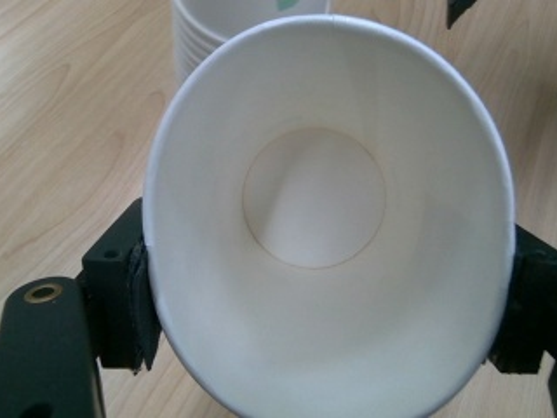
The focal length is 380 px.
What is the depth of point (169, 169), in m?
0.073
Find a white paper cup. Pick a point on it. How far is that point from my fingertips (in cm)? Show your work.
Where the fingertips would meet: pixel (298, 216), depth ≈ 11.2 cm
White paper cup: pixel (329, 188), depth ≈ 12.5 cm
Forward = object depth − fingertip depth = 12.5 − 11.2 = 1.3 cm
Right of the fingertips ≈ 1.2 cm
Down from the fingertips ≈ -0.9 cm
Distance = √(forward² + right² + down²) = √(1.3² + 1.2² + (-0.9)²) = 2.0 cm
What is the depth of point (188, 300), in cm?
7.9
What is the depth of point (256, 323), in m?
0.091
